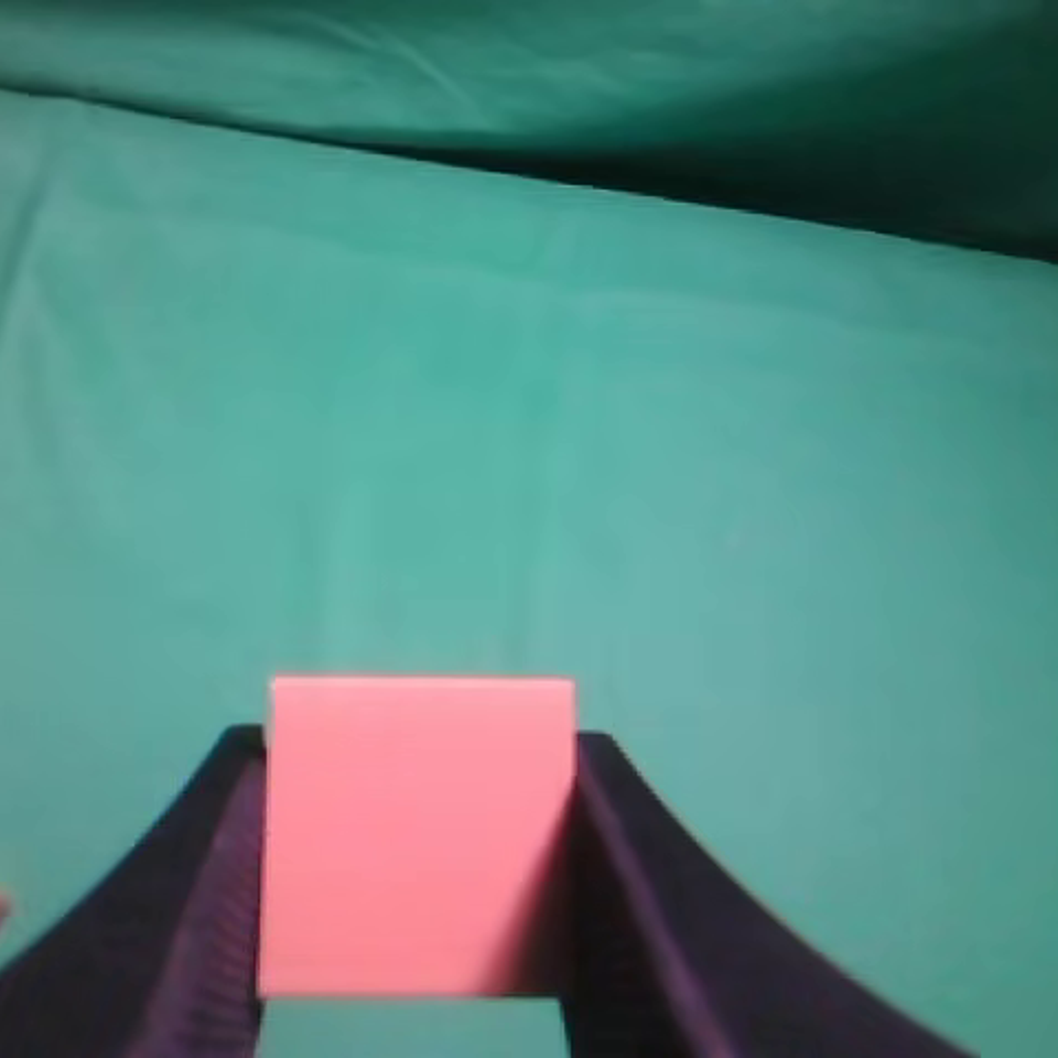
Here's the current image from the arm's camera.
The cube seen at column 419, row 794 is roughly 3.0 centimeters across.
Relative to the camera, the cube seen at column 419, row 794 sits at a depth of 10.9 centimeters.
